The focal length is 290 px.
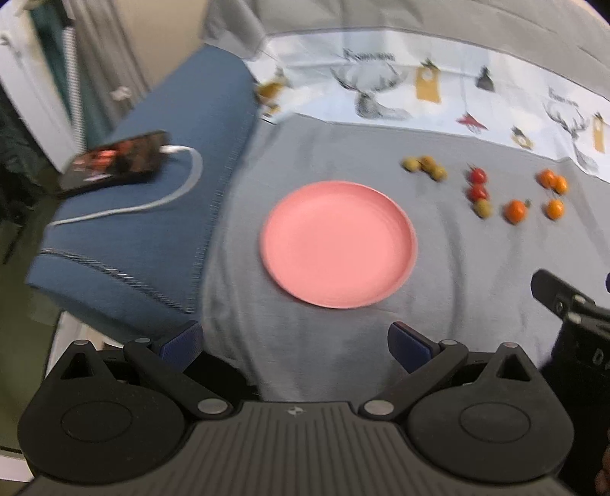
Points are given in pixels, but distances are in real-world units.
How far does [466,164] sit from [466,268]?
23.9cm

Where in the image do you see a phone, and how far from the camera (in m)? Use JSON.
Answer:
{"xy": [114, 162], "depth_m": 0.273}

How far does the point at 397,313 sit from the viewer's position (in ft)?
1.064

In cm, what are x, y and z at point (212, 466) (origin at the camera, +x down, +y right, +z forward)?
(3.9, -1.6, 4.0)

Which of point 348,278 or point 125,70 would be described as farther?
point 125,70

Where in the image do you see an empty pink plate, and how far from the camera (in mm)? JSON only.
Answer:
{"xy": [338, 244], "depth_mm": 379}

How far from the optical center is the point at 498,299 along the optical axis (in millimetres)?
310

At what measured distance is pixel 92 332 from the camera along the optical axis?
832 mm

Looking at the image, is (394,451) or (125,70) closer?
(394,451)

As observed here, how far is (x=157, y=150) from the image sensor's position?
27.8 centimetres

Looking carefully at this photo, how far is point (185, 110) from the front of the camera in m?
0.369

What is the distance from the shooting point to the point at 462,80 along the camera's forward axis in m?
0.528

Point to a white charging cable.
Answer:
(152,202)

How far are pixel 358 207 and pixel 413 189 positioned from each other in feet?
0.378

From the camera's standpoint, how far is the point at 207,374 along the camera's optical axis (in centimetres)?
29.7

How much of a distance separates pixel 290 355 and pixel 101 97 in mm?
846

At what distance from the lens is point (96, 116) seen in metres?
0.595

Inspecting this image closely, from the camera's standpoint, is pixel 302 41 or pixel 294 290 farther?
pixel 302 41

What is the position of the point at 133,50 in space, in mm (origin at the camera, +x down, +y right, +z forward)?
(-718, -576, 674)

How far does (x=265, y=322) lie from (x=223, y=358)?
0.067m
